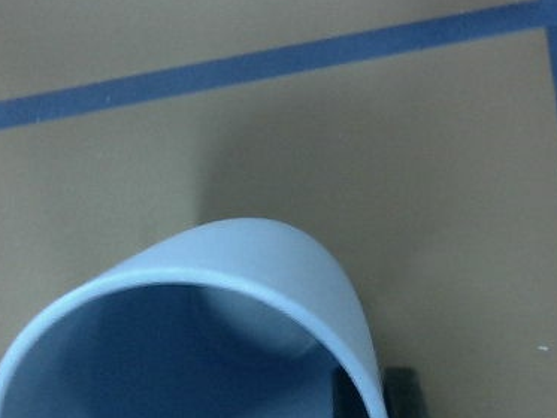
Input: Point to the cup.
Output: (182, 378)
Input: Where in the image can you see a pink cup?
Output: Not found
